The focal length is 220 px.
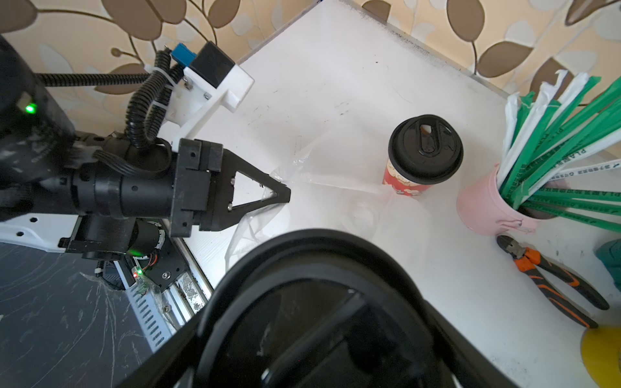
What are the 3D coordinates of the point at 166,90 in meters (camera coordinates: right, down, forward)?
(-0.121, -0.076, 0.176)

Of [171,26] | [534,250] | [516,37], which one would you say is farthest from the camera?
[171,26]

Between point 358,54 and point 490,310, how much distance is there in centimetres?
58.1

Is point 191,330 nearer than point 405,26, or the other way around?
point 191,330

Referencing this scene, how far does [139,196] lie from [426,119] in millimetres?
305

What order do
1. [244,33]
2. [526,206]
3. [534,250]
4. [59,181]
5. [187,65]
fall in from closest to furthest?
[59,181] → [187,65] → [526,206] → [534,250] → [244,33]

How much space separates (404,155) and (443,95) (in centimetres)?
33.7

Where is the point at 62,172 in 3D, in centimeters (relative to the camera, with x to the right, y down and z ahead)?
(-16.7, -1.1, 14.4)

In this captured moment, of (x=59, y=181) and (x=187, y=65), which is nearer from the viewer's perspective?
(x=59, y=181)

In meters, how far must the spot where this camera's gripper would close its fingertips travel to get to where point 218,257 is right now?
0.39

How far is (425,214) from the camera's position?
41.4 centimetres

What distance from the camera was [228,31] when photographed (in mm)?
599

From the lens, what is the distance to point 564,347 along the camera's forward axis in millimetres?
327

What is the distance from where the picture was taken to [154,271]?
0.42 m

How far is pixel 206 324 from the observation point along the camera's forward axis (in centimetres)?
7.2

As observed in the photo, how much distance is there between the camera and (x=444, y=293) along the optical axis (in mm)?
368

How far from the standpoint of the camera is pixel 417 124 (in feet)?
0.91

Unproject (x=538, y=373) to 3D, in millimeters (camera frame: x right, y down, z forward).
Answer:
(330, 254, 321)

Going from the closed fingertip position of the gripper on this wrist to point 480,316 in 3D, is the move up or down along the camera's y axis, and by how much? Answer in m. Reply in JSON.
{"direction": "down", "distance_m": 0.140}

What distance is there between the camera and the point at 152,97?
16.1 centimetres

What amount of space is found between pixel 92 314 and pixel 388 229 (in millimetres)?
582

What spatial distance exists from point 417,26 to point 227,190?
24.99 inches

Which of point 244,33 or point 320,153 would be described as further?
point 244,33

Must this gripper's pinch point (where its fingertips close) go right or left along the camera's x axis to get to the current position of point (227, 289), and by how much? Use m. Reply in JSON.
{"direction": "left", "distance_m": 0.030}

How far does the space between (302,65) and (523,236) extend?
588mm

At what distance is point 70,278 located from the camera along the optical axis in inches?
17.22

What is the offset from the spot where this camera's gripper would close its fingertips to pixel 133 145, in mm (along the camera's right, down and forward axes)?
(-135, -81, 65)
